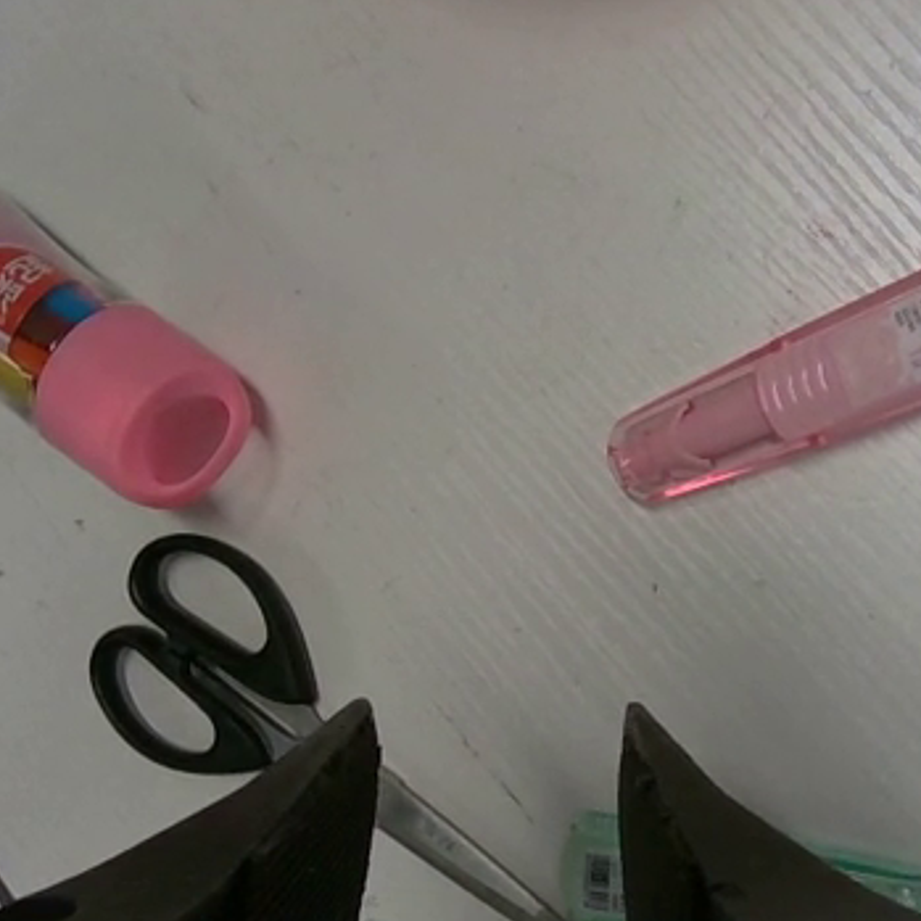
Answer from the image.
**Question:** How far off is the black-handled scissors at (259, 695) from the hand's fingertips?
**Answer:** 14.5 cm

